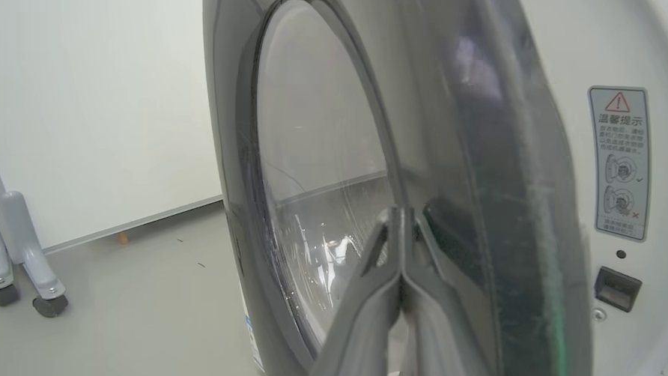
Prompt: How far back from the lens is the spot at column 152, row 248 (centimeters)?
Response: 113.6 centimeters.

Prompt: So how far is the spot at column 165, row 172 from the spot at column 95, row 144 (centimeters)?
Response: 17.2 centimeters.

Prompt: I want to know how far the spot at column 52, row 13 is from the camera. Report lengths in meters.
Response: 0.879 meters.

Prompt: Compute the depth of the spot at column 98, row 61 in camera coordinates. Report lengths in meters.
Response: 0.948 meters.

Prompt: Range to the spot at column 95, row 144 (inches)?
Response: 39.0 inches.

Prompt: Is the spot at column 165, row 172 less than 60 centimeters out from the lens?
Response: No.

